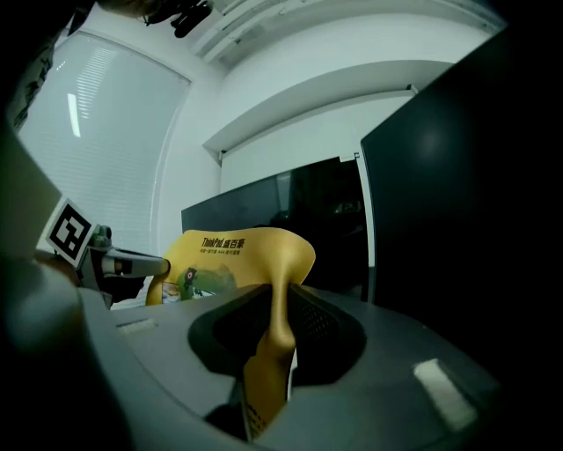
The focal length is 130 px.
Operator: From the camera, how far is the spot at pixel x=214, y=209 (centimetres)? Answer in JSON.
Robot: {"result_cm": 34.5}
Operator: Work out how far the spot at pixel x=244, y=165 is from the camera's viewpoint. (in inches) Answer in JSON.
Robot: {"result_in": 30.7}
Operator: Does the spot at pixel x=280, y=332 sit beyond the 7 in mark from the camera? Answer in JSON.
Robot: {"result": false}
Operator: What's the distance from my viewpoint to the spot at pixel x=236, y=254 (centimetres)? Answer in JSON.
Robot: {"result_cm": 14.7}
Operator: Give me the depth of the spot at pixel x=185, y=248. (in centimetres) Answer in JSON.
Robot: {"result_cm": 18.7}
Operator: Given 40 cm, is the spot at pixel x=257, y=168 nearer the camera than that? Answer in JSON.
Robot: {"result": false}
